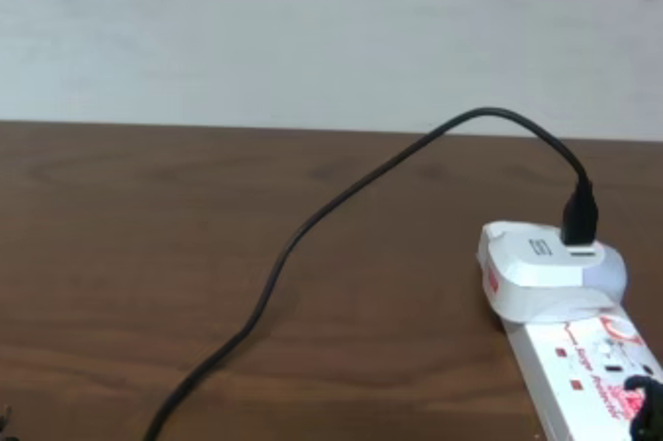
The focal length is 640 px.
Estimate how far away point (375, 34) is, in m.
0.578
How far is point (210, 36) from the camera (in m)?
0.583
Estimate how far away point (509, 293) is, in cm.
33.7
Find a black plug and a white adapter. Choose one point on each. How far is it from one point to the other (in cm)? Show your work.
Black plug: pixel (579, 228), depth ≈ 34.0 cm
White adapter: pixel (552, 281), depth ≈ 33.1 cm
Gap in the image plane ≈ 3.3 cm
Depth gap = 34.0 - 33.1 = 0.9 cm
Distance = sqrt(gap in the image plane^2 + depth gap^2) = sqrt(3.3^2 + 0.9^2) = 3.4 cm
